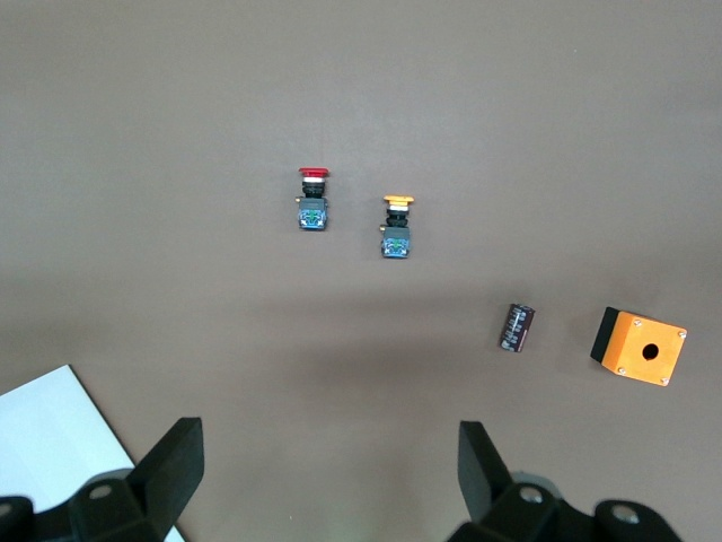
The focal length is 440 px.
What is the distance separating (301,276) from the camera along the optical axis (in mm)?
602

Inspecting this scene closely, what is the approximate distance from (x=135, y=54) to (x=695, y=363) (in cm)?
87.3

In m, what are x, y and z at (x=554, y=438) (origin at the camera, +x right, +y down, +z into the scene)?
(0.278, 0.242, 0.633)

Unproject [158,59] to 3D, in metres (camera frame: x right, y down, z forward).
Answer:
(-0.267, -0.277, 0.562)

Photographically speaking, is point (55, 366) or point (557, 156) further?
point (55, 366)

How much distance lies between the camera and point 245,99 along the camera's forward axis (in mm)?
568

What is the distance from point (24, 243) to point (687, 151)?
0.908 metres

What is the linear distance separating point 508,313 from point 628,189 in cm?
23.0

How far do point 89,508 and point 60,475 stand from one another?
0.557m

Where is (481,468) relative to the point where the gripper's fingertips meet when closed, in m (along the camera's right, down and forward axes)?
(0.043, -0.006, -0.045)

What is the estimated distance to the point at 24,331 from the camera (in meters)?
0.617

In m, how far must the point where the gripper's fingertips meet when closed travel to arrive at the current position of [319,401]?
0.484

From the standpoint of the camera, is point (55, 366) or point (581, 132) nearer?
point (581, 132)

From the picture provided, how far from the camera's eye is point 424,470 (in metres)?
0.642

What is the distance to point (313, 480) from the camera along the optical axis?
2.120 feet

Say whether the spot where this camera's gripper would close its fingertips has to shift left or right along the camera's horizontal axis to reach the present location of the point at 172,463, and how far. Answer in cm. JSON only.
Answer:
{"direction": "left", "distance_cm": 4.5}

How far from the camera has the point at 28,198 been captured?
23.22 inches

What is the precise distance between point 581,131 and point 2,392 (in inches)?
35.08

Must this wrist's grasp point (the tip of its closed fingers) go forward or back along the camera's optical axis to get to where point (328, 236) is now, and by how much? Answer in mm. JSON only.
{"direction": "forward", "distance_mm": 430}

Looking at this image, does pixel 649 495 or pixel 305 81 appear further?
pixel 649 495

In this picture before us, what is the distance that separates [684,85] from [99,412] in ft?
3.022

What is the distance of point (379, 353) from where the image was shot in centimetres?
61.7

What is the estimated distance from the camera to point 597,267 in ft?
1.957

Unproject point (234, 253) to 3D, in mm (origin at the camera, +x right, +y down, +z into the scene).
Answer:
(-178, -26, 598)

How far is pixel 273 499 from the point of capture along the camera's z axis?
65.1 centimetres
